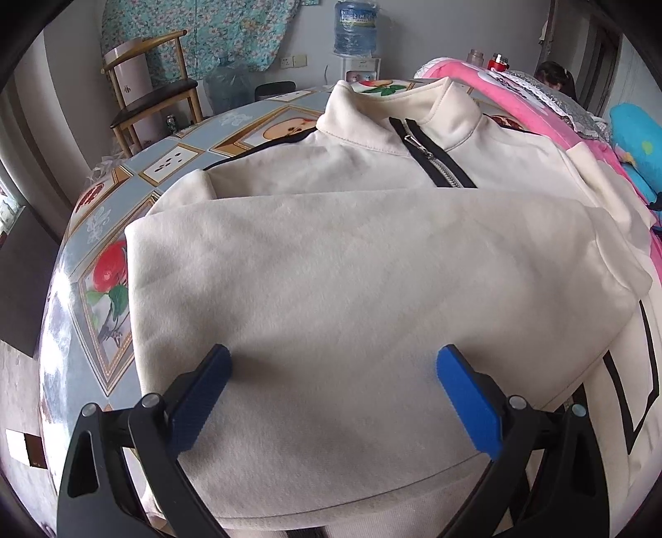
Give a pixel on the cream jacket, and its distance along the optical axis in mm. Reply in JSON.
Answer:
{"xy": [351, 282], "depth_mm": 125}

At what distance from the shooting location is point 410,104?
0.230m

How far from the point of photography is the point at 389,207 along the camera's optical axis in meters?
0.147

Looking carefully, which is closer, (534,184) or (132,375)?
(132,375)

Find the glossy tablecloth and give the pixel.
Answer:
(62,315)

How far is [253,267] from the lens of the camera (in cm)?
13.0

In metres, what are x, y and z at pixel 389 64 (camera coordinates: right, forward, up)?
(0.411, 1.280, 1.510)

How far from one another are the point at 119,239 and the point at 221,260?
0.139 metres

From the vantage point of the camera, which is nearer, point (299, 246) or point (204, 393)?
point (204, 393)

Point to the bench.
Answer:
(95, 232)

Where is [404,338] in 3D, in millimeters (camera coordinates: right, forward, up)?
(34, 112, -28)

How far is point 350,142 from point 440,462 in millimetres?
234

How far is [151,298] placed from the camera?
0.391ft

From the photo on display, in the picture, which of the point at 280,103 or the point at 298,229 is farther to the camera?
the point at 280,103

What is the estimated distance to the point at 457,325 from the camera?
11.5 cm

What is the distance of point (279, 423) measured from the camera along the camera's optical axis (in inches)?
3.67

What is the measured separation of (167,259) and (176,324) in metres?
0.053

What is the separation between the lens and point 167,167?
0.227 metres

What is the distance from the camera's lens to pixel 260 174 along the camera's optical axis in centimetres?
17.6

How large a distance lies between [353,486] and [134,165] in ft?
1.319
